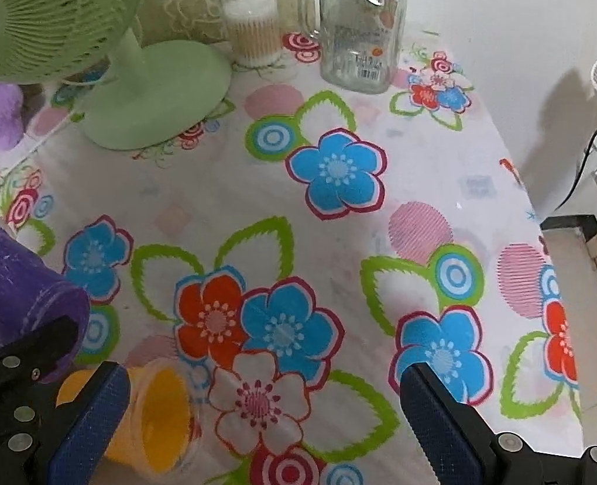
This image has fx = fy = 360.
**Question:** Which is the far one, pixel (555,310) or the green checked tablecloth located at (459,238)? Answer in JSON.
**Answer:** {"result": null}

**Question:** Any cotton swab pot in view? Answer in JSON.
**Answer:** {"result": true}

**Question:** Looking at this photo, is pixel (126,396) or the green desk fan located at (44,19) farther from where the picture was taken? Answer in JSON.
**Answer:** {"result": "green desk fan located at (44,19)"}

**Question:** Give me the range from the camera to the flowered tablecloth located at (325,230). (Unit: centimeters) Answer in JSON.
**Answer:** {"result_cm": 27.7}

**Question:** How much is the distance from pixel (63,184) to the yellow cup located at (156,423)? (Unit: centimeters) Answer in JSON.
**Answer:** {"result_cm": 26.5}

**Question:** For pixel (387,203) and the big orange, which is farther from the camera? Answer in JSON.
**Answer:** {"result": null}

